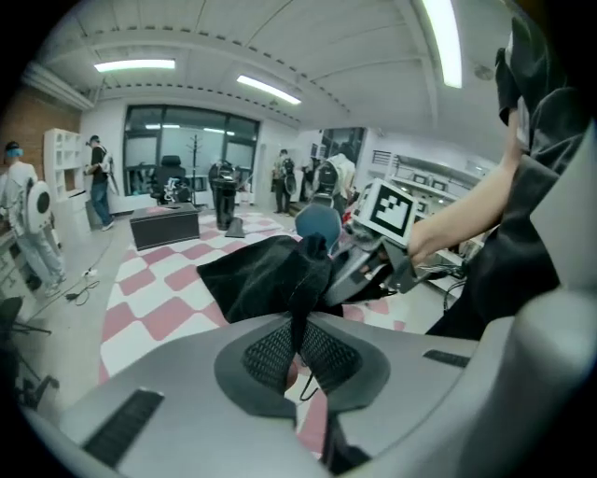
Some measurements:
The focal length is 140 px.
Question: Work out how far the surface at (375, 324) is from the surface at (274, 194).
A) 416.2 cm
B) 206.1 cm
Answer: A

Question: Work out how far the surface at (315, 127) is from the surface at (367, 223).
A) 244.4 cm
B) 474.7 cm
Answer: B

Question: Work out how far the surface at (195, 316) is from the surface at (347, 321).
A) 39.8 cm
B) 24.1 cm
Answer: B

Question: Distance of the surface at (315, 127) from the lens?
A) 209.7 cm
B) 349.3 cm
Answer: B

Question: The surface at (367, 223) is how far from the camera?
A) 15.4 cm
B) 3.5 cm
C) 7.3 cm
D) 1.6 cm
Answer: A

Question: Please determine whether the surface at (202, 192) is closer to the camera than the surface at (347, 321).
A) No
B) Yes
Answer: A

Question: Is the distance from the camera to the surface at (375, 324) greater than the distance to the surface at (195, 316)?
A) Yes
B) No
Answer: A

